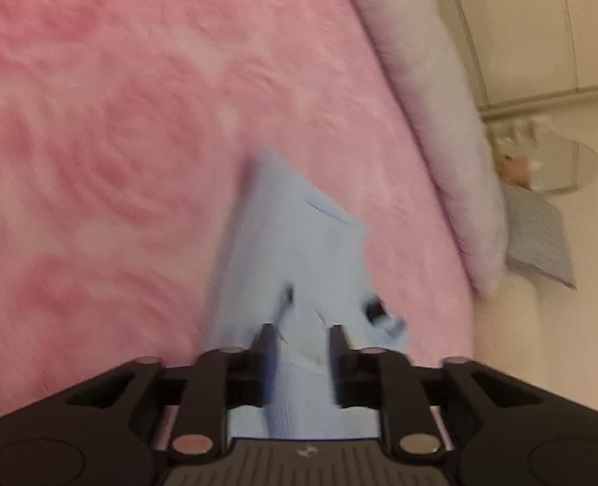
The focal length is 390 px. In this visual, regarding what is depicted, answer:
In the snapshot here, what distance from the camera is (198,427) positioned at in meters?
0.067

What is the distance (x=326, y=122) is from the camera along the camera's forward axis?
41.2cm

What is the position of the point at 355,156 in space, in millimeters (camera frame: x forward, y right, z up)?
(477, 70, 109)

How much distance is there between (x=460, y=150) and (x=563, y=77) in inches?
65.47

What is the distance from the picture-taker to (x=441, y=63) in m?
0.736

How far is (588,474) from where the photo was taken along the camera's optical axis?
0.042 m

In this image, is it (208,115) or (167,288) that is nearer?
(167,288)

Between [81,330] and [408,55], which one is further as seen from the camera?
[408,55]

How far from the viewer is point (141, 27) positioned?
0.191 meters

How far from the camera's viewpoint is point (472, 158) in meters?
0.918

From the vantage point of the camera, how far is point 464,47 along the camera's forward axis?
1812mm

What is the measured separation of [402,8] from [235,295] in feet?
2.093

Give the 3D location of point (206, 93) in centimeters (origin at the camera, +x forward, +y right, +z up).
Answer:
(24.1, -6.2, 10.0)

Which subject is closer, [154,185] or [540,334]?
[154,185]

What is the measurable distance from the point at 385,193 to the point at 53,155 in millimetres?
495

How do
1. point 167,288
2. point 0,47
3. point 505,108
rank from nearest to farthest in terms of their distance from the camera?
point 0,47
point 167,288
point 505,108

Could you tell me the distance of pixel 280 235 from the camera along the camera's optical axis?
259mm

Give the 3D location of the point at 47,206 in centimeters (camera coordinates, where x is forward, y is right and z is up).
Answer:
(13.3, -10.2, 1.5)

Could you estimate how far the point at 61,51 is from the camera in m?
0.142

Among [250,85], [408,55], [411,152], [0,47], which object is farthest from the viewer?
[411,152]

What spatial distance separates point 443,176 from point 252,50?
727mm

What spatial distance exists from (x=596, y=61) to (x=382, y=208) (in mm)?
2171

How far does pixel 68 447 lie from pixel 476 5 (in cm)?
220.5
